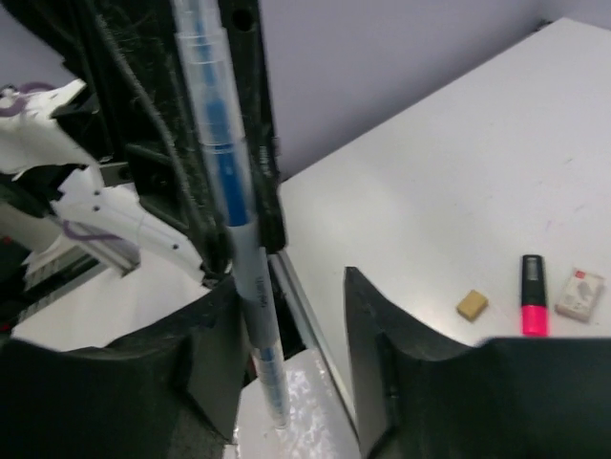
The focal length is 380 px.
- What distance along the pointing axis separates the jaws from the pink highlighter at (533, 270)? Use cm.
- About 16.9cm.
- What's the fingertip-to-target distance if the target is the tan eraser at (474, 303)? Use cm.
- About 37.0cm.
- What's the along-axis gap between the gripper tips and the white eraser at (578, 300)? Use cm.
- About 12.1cm.
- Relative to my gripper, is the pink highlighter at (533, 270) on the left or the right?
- Right.
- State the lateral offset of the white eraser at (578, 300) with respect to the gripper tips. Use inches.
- Right by 11.6in.
